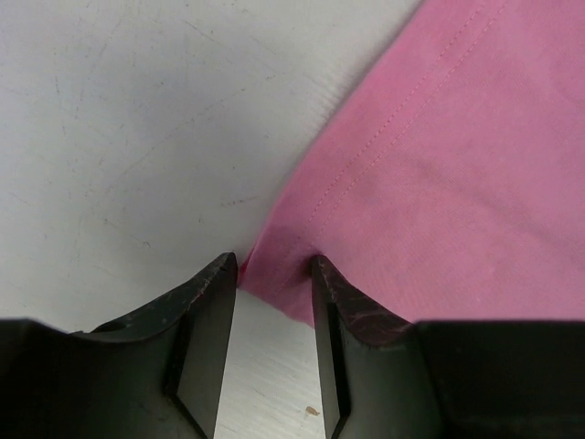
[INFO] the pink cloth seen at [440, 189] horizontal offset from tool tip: Right by 0.067 m.
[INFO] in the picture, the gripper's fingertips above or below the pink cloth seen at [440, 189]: Below.
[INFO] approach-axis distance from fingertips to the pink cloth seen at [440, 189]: 0.019 m.
